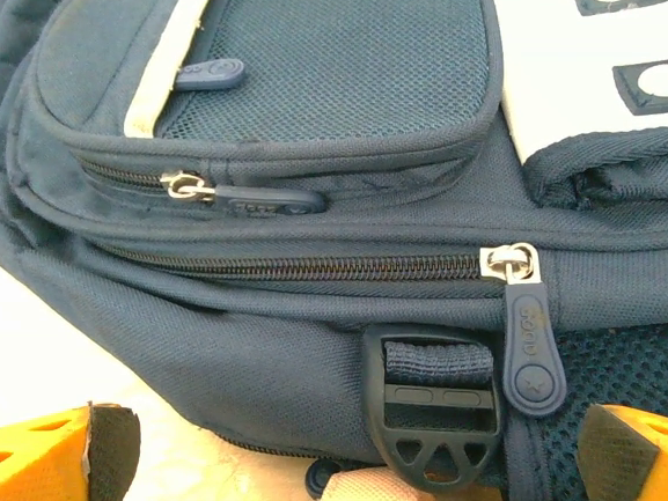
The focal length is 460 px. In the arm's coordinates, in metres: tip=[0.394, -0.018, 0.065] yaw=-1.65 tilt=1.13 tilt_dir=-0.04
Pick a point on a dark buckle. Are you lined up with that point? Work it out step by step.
Dark buckle: pixel (439, 404)
Going straight down, the gripper lands at: (363, 458)
Error right in the picture ≈ 0.018 m
Error up in the picture ≈ 0.008 m
Picture right, in the arm's axes = (cos(yaw), sin(yaw)) = (cos(-1.65), sin(-1.65)) = (-0.079, -0.997)
Picture up, in the arm's axes = (-sin(yaw), cos(yaw)) = (0.997, -0.079)
Move = error right · picture right + error up · picture up = 0.018 · (-0.079, -0.997) + 0.008 · (0.997, -0.079) = (0.007, -0.019) m
Target = tip + move = (0.394, -0.018) + (0.007, -0.019) = (0.401, -0.037) m
Length of the move = √(0.007² + (-0.019)²) = 0.02025 m
Lined up (within 0.02 m)? 0.02025 ≥ 0.02, so no
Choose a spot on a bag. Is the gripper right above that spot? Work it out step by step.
Bag: pixel (273, 334)
Going straight down, the gripper lands at: (363, 458)
Error right in the picture ≈ -0.023 m
Error up in the picture ≈ 0.029 m
Picture right, in the arm's axes = (cos(yaw), sin(yaw)) = (cos(-1.65), sin(-1.65)) = (-0.079, -0.997)
Picture up, in the arm's axes = (-sin(yaw), cos(yaw)) = (0.997, -0.079)
Move = error right · picture right + error up · picture up = -0.023 · (-0.079, -0.997) + 0.029 · (0.997, -0.079) = (0.031, 0.021) m
Target = tip + move = (0.394, -0.018) + (0.031, 0.021) = (0.425, 0.003) m
Length of the move = √(0.031² + 0.021²) = 0.037 m
Lined up (within 0.02 m)? 0.037 ≥ 0.02, so no
